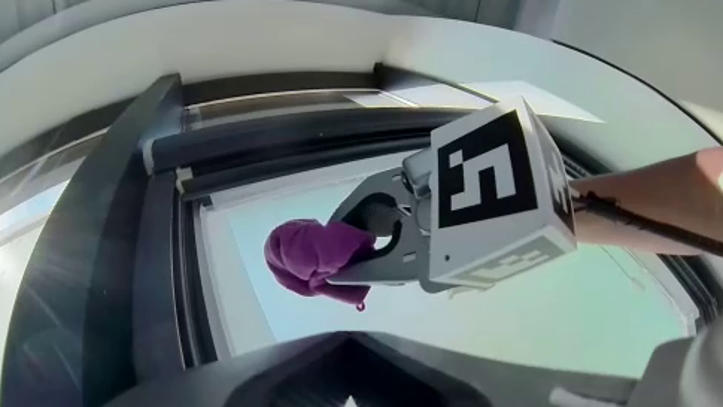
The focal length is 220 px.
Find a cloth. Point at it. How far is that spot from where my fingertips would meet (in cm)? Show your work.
Where the fingertips would meet: pixel (363, 323), depth ≈ 11.0 cm
Cloth: pixel (307, 258), depth ≈ 18.8 cm
Forward = object depth − fingertip depth = 18.8 − 11.0 = 7.8 cm
Right of the fingertips ≈ -4.2 cm
Down from the fingertips ≈ -2.1 cm
Total distance = √(forward² + right² + down²) = √(7.8² + (-4.2)² + (-2.1)²) = 9.1 cm
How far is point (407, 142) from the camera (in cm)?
35.0
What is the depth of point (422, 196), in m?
0.146
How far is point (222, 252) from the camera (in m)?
0.239
